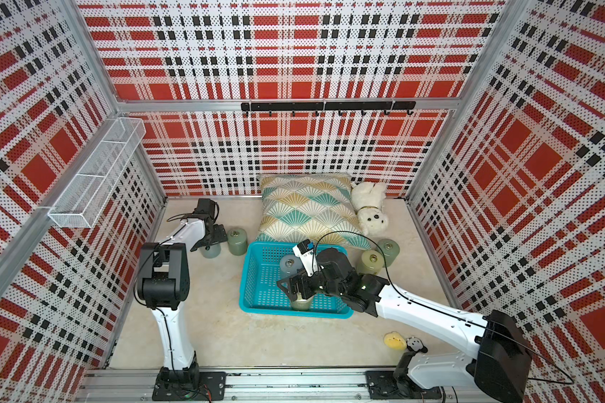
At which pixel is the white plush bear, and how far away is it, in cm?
(368, 199), 110.3 cm
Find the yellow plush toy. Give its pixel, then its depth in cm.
(393, 339), 81.1 cm
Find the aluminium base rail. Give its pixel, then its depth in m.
(241, 384), 0.768 m
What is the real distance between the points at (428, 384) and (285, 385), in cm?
37.5
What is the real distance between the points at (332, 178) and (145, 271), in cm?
81.9
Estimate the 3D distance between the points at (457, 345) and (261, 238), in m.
0.64
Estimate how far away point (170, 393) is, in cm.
73.6
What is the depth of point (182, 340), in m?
0.62
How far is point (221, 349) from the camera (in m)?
0.82
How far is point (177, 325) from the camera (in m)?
0.59
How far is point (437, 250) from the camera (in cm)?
109.2
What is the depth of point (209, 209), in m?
0.86
